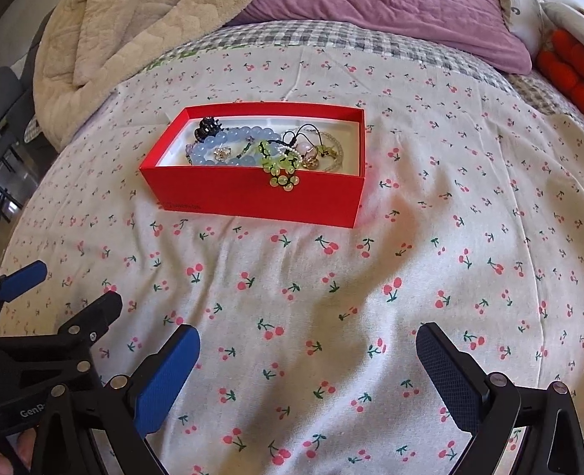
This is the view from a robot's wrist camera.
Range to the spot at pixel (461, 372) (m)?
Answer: 0.06 metres or so.
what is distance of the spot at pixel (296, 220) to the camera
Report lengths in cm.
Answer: It's roughly 21 centimetres from the lens.
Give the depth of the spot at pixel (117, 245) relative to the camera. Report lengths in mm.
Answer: 209 millimetres, roughly.
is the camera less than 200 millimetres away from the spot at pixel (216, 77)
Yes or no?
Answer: No
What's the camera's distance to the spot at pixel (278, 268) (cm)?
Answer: Approximately 19 centimetres.
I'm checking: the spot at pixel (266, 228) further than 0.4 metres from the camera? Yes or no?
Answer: No
